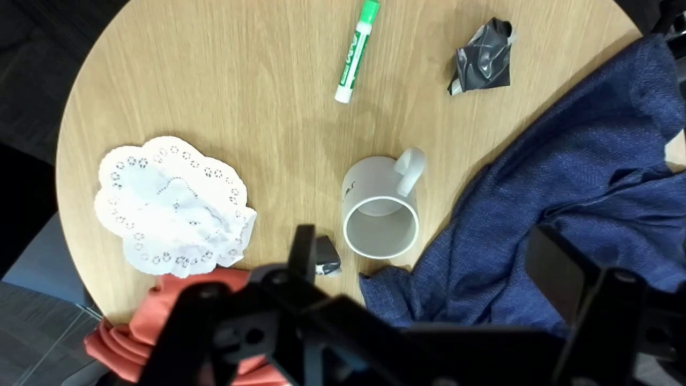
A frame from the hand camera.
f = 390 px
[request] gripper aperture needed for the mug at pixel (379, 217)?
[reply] About 8.8 cm.
